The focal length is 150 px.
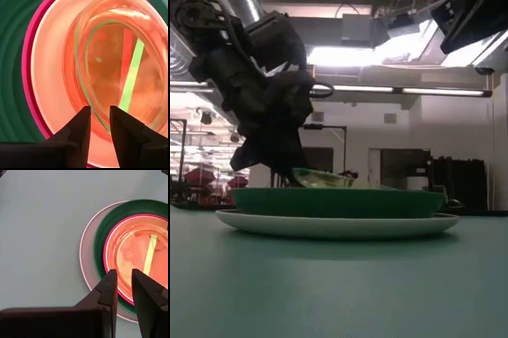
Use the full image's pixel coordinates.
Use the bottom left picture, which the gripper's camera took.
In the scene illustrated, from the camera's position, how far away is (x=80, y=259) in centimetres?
30.6

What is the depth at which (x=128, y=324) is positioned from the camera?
0.881 feet

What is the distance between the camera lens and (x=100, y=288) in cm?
7.5

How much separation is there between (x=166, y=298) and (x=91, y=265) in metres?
0.245

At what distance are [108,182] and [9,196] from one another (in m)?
0.237

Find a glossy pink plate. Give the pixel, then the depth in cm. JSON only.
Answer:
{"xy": [153, 261], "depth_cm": 29.7}

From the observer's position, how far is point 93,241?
29.2cm

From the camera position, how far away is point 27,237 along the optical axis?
1.081 feet

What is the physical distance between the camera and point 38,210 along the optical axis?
354 mm

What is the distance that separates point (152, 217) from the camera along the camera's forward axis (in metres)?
0.312

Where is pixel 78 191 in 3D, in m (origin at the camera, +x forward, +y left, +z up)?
(0.377, 0.012, 0.153)

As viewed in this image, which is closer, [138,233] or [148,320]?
[148,320]

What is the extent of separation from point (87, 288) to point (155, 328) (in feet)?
0.777

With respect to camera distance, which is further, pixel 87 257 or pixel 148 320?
pixel 87 257

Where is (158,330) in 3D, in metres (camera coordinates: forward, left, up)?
(0.057, -0.030, -0.031)

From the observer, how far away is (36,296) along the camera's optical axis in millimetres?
288

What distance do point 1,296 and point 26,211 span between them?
0.180 m

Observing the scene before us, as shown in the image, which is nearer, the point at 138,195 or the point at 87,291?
the point at 87,291
